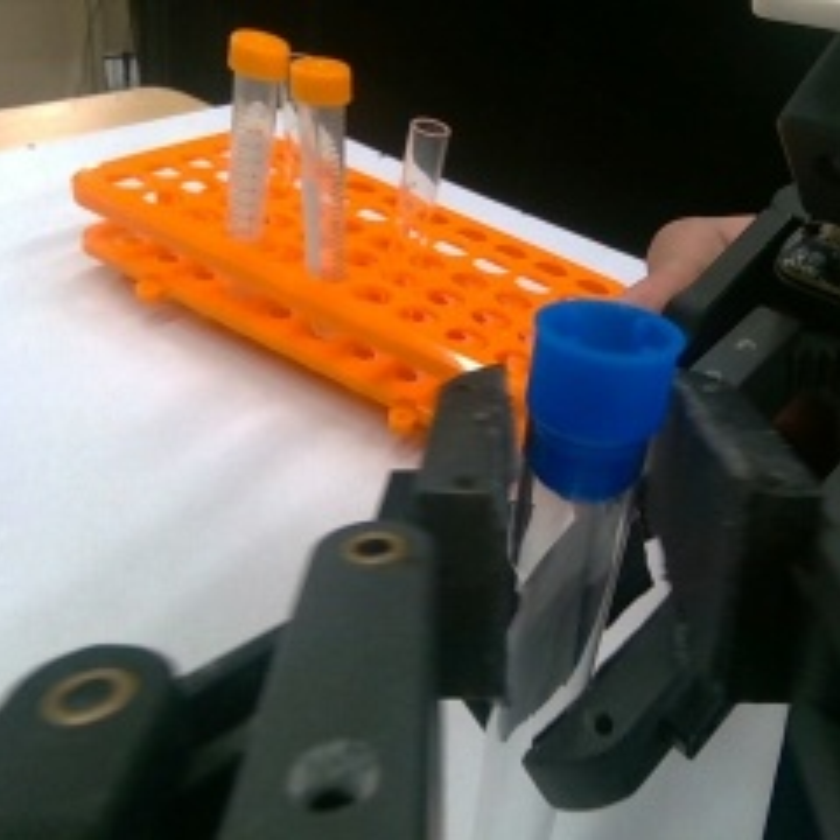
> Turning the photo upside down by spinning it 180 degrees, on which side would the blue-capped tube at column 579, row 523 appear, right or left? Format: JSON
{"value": "left"}
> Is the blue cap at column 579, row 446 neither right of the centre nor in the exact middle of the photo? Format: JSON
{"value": "no"}
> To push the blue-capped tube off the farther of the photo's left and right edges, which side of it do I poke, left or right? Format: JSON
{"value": "right"}
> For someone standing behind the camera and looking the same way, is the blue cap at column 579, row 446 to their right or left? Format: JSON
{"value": "right"}
